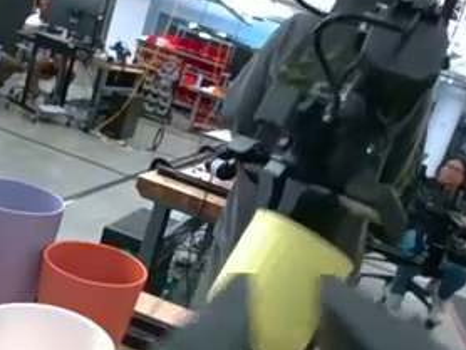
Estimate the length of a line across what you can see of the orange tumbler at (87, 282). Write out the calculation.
Real size ≈ 7.1 cm
Edges: (44, 264), (135, 303)
Size in the image = √((135 - 44)² + (303 - 264)²) = 99 px
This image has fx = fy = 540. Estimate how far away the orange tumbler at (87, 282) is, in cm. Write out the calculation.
Distance = focal length × real size / size in the image = 540 × 7.1 / 99 = 38.7 cm
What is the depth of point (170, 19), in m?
5.388
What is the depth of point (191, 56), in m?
5.378
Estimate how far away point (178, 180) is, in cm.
201.6
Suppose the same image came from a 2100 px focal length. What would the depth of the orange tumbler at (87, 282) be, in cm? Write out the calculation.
Distance = focal length × real size / size in the image = 2100 × 7.1 / 99 = 150.6 cm
